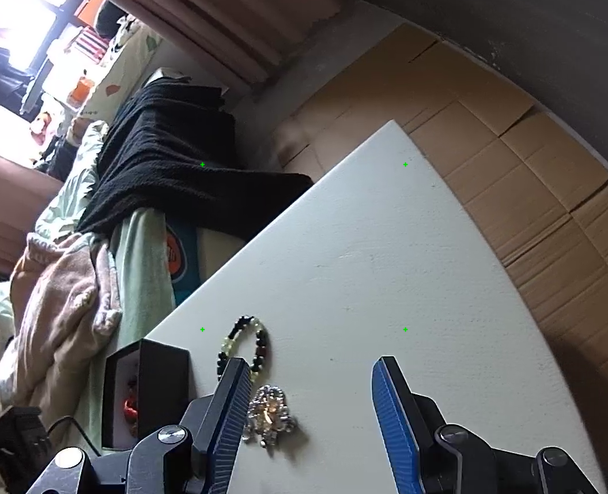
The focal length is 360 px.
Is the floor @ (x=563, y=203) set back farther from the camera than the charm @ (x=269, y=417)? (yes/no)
yes
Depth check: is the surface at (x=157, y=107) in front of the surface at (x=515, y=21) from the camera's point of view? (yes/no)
no
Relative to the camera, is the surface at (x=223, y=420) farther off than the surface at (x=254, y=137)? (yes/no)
no
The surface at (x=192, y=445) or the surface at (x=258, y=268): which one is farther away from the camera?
surface at (x=258, y=268)
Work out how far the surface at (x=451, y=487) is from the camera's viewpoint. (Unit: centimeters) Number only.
6.2
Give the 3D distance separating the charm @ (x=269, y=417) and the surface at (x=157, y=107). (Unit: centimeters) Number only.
104.4
